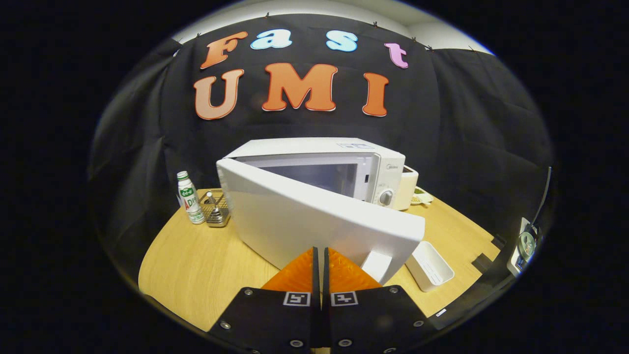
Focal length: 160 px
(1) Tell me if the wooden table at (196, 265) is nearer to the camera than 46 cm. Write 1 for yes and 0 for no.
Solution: 1
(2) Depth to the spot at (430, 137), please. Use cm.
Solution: ~82.9 cm
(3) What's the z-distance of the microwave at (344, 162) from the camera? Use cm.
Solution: ~34.2 cm
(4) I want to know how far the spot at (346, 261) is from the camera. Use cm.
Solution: ~11.6 cm
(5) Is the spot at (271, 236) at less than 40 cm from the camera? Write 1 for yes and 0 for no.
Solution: 1
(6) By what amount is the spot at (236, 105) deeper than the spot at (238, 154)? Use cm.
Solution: ~31.3 cm
